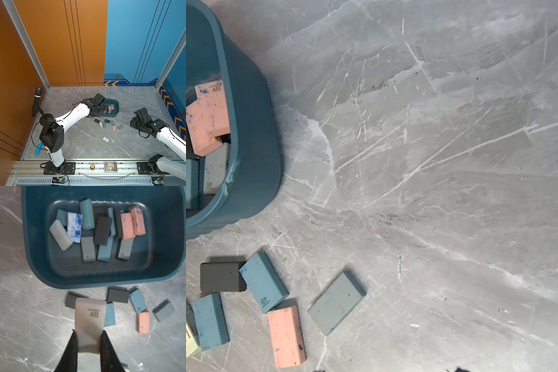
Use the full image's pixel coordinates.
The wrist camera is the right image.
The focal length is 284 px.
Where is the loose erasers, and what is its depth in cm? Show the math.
Location: (263, 287)
Endpoints: (249, 258), (277, 305)
Span in pixels = sqrt((277 - 249)^2 + (305 - 258)^2) = 55 px
Physical span ≈ 4.6 cm
Distance = focal length * physical span / span in pixels = 284 * 4.6 / 55 = 23.8 cm
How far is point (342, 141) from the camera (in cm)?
24.1
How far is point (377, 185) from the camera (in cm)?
23.0
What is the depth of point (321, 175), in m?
0.24
